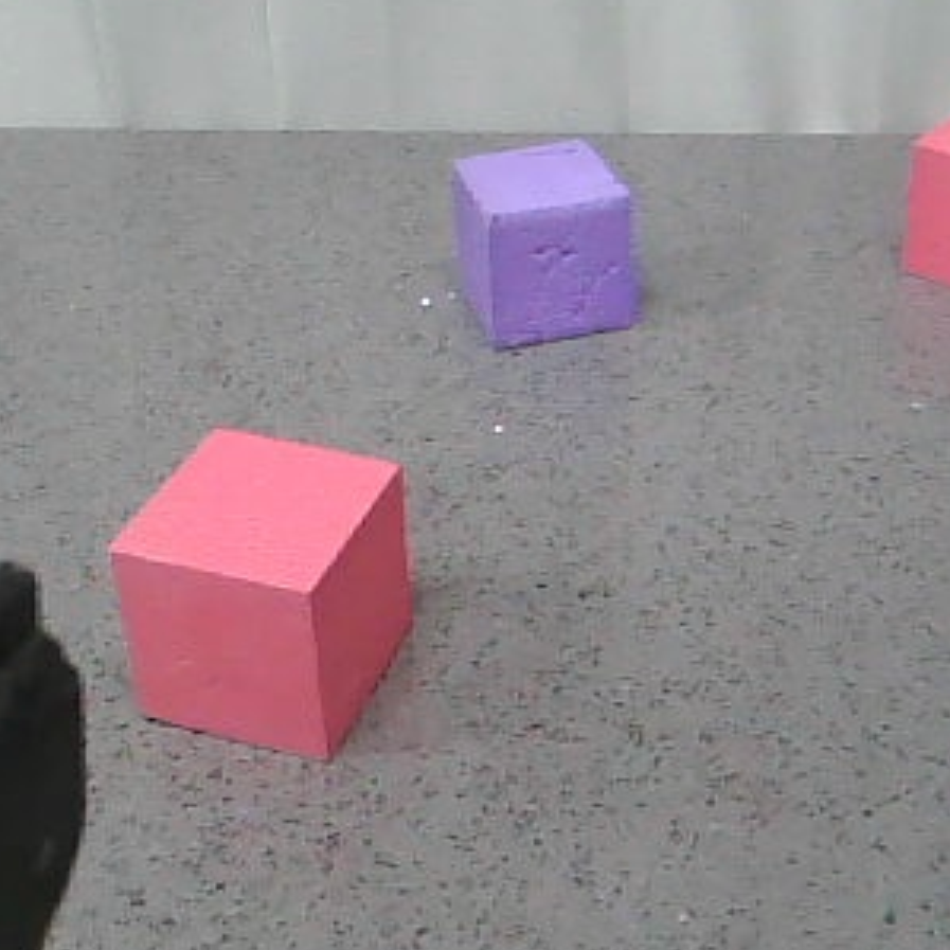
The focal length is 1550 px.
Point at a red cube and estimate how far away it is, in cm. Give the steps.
Position in the image: (265, 563)
Opposite edges: (228, 735), (291, 443)
Apparent span = sqrt((291 - 228)^2 + (735 - 443)^2) = 299 px
Actual span: about 8.2 cm
Distance from the camera = focal length * actual span / apparent span = 1550 * 8.2 / 299 = 42.5 cm
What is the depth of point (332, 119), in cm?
81.2
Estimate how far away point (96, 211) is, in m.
0.73
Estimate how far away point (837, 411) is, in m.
0.57
